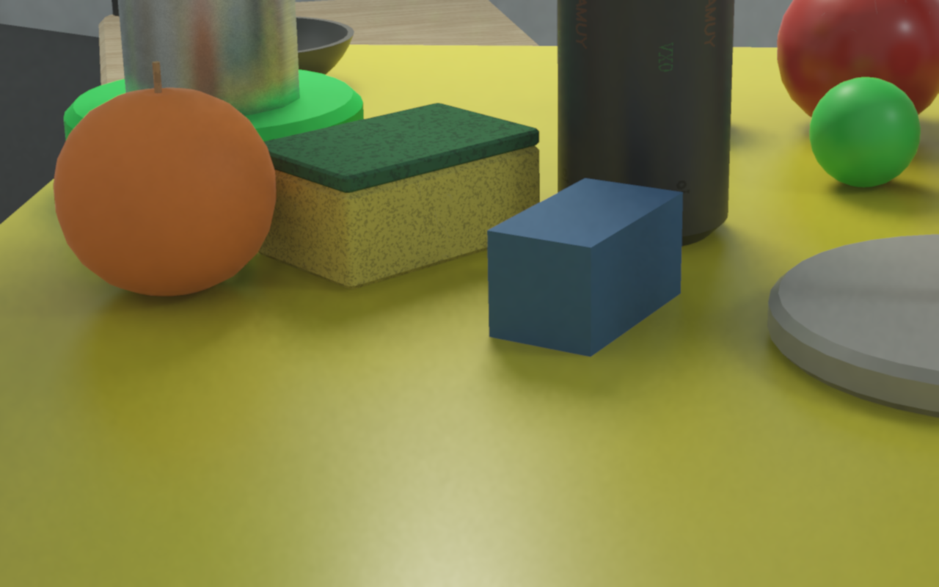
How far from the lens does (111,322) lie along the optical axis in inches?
23.81

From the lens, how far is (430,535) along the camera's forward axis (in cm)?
45.9

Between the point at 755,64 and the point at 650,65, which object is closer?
the point at 650,65

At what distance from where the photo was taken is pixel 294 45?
2.405 feet

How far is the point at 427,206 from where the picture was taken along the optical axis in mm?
641

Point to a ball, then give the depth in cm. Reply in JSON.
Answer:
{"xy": [865, 132], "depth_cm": 70.8}

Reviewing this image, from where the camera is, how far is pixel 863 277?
590 mm

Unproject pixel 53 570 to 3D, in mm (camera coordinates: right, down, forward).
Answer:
(-100, 66, 445)

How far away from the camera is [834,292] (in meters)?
0.578

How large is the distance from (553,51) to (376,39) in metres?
0.951

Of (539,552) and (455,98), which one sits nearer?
(539,552)

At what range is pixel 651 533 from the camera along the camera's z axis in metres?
0.457

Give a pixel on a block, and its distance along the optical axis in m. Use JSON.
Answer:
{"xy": [584, 265], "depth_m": 0.560}

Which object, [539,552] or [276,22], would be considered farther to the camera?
[276,22]

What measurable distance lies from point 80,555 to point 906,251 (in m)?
0.300

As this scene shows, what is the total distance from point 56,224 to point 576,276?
23.9cm

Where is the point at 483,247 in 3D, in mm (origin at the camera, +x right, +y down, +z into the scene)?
(5, -16, 664)

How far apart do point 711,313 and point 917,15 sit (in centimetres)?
23.9

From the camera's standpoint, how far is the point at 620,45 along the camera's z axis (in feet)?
2.086
